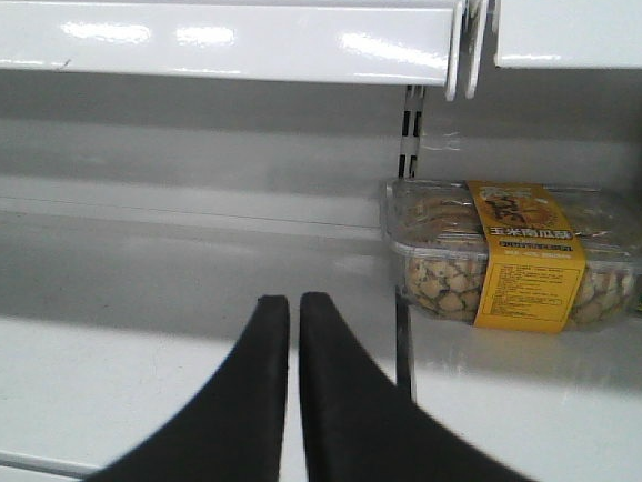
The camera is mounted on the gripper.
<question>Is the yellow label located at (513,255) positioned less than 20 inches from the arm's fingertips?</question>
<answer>Yes.</answer>
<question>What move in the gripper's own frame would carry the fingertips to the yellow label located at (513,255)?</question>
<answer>Right: 7.2 inches, down: 5.1 inches and forward: 11.4 inches.</answer>
